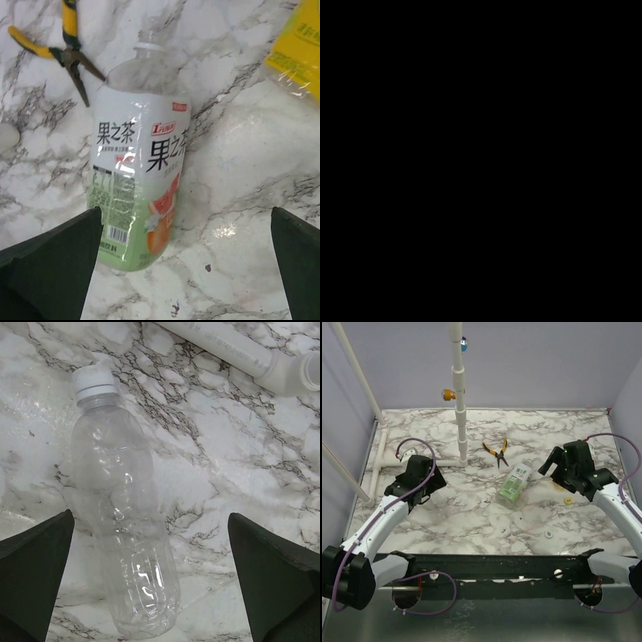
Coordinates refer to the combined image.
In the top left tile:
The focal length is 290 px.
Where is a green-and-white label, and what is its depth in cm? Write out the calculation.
Position in the image: (139, 183)
Opposite edges: (118, 269), (145, 93)
Size in the image = sqrt((145 - 118)^2 + (269 - 93)^2) = 178 px
Actual size: about 16.7 cm
Distance from the camera = focal length * actual size / size in the image = 290 * 16.7 / 178 = 27.2 cm
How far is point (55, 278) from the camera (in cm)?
10.2
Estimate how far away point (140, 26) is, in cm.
30.2
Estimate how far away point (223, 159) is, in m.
0.295
